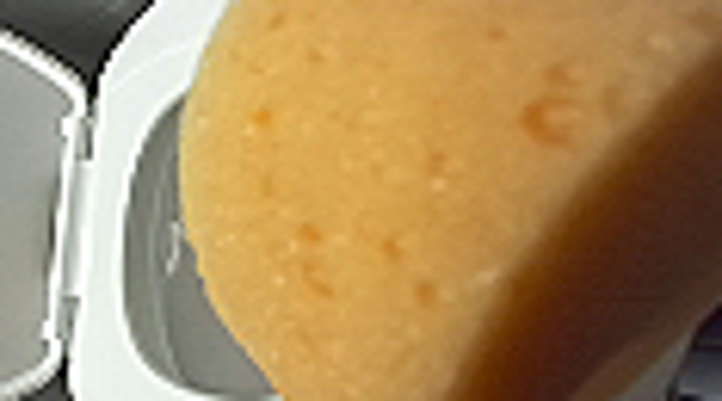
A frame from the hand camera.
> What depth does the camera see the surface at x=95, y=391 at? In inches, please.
17.1in
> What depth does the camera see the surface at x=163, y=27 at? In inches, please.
16.7in
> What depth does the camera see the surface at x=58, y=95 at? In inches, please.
19.8in
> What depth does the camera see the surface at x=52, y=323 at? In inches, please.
18.7in
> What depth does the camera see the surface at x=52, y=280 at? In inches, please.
19.0in
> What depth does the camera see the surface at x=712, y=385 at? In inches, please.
19.7in
